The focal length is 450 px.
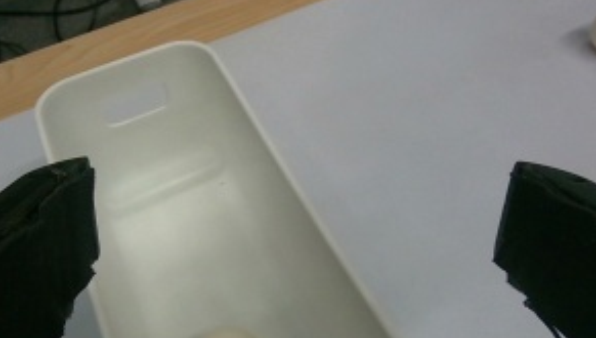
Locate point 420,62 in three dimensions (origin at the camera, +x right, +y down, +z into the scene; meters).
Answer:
(0.100, -0.088, 0.376)

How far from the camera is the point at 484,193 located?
308mm

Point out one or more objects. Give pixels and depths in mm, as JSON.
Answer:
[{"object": "tabletop", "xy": [556, 68], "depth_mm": 377}]

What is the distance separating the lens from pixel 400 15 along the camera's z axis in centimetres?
41.0

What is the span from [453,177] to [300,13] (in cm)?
20.4

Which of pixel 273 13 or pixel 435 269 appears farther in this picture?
pixel 273 13

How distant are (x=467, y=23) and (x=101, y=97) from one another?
0.32 metres

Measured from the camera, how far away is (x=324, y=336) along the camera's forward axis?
24.8 cm

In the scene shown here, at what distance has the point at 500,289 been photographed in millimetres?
272

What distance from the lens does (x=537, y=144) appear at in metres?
0.33

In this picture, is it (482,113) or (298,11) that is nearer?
(482,113)

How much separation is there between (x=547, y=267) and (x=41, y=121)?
0.22 metres

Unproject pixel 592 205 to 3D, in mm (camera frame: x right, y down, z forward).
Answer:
(47, 6, 76)

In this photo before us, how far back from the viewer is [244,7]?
445 millimetres

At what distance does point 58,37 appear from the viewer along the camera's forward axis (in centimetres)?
131.7

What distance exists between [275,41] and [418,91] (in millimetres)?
127

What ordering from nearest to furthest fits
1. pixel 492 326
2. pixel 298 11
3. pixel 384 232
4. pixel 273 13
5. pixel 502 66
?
pixel 492 326 < pixel 384 232 < pixel 502 66 < pixel 298 11 < pixel 273 13

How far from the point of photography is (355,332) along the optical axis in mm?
205
